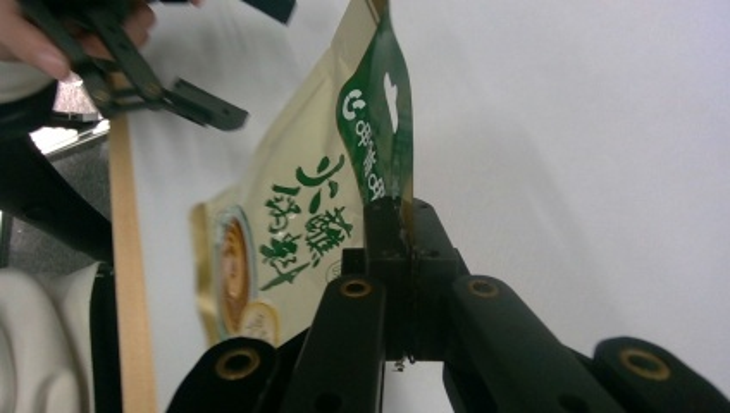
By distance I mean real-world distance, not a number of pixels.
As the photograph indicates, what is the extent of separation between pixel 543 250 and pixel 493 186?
43 millimetres

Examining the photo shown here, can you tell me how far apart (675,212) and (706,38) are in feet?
0.395

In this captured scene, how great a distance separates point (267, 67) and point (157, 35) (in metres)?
0.107

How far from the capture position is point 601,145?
21.1 centimetres

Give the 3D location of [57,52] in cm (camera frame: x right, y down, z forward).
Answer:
(-14.6, -7.3, 17.7)

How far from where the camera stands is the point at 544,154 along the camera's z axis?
214mm

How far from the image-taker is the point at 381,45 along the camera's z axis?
10.9 cm

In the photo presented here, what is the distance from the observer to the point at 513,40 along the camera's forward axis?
0.813ft

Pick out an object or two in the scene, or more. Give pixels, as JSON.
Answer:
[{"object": "pouch", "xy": [302, 214]}]

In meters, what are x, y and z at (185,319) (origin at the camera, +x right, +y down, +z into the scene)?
(-0.101, 0.064, 0.210)

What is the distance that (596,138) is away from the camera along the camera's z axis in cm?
21.3

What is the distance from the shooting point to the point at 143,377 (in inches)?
8.02

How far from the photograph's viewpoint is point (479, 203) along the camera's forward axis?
0.209 meters

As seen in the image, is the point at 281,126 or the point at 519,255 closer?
the point at 519,255

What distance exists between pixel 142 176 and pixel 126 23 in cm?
9.5

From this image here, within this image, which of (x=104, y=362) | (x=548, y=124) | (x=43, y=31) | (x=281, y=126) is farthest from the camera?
(x=104, y=362)

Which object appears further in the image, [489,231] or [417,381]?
[489,231]

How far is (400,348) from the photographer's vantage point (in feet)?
0.266
